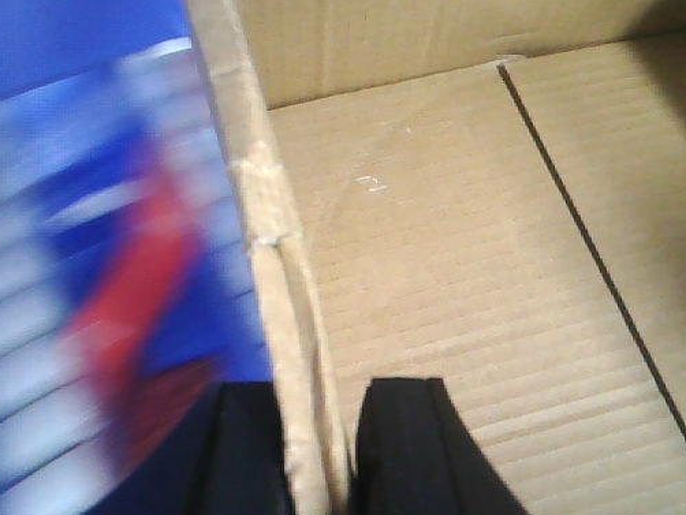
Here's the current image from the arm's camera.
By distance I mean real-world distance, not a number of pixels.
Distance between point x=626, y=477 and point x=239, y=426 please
9.2 in.

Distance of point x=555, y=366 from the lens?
11.6 in.

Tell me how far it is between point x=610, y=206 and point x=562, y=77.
3.0 in.

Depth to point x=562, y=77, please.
14.0 in.

